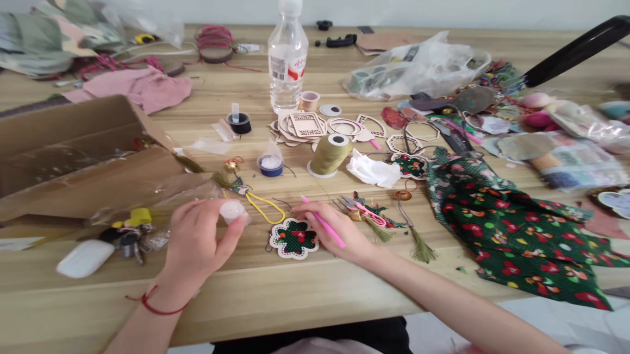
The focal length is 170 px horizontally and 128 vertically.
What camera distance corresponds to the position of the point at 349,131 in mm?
404

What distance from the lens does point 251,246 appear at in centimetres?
25.7

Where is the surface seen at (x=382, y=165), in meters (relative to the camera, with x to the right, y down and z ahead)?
(0.131, -0.029, 0.361)

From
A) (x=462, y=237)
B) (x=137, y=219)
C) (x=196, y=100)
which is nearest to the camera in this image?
(x=137, y=219)

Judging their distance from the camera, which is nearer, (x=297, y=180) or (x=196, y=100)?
(x=297, y=180)

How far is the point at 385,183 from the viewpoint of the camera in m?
0.347

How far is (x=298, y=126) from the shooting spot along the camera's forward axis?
350 mm

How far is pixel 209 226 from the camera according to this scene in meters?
0.169

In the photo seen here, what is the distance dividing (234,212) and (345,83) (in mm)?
551

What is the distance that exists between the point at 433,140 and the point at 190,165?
51.8cm

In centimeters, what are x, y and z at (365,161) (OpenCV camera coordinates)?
(9.2, -3.6, 33.5)

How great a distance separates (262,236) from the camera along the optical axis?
266 mm

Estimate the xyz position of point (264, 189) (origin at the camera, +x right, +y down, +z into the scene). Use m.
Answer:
(-0.097, 0.031, 0.311)

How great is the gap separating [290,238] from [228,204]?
0.481ft

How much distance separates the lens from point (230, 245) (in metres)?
0.179

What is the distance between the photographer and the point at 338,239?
0.215 m

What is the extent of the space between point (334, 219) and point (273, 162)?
0.160 meters

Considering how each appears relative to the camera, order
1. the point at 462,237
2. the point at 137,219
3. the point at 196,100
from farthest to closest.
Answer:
the point at 196,100
the point at 462,237
the point at 137,219

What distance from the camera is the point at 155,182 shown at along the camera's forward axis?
0.200 m

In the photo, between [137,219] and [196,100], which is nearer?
[137,219]

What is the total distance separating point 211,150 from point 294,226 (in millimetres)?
266

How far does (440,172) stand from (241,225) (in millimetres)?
400
